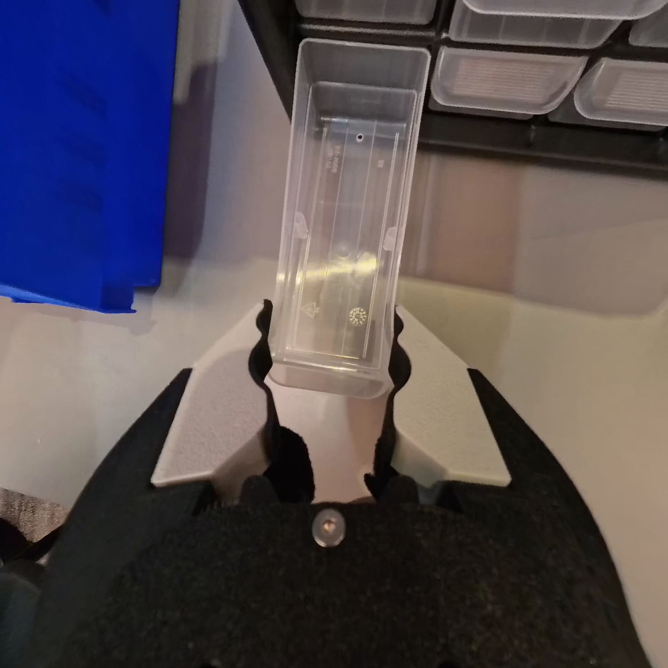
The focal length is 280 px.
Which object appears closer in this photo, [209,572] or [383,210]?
[209,572]

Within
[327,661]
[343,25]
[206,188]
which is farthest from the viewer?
[206,188]

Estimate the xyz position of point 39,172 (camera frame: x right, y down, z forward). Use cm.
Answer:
(-12.1, -6.6, 11.5)

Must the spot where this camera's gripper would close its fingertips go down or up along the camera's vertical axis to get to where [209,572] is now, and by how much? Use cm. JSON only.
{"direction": "down", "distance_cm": 5.3}

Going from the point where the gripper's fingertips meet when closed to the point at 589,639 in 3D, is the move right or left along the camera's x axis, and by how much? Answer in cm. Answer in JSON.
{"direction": "right", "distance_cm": 3.7}

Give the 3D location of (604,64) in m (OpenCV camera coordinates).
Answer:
(0.102, -0.102, 0.106)

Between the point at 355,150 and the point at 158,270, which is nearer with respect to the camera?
the point at 355,150

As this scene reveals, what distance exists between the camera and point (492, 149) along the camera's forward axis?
15.2cm

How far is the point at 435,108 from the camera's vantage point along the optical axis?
147 millimetres

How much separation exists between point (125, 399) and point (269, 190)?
19.1 cm

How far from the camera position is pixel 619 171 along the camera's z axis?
0.160 metres

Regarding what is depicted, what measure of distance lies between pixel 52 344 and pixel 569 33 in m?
0.347

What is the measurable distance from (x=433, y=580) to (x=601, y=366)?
19.4 centimetres

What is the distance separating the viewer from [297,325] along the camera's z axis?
163 mm

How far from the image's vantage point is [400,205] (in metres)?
0.150

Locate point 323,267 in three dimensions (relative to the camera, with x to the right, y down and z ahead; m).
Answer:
(-0.006, -0.039, 0.163)

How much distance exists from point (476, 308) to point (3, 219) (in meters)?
0.228

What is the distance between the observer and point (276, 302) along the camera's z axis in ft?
0.490

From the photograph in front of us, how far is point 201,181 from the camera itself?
0.636 ft

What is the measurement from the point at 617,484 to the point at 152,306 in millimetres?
332

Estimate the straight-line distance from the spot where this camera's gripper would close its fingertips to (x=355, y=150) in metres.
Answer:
0.091

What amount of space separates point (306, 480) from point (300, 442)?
2.8 centimetres

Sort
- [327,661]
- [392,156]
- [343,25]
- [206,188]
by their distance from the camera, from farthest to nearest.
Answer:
[206,188]
[392,156]
[343,25]
[327,661]

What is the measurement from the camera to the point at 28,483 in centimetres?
23.6

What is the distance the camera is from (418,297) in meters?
0.182

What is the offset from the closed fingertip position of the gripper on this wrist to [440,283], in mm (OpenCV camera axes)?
(69, -17, 27)

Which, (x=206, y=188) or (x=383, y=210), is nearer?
(x=383, y=210)
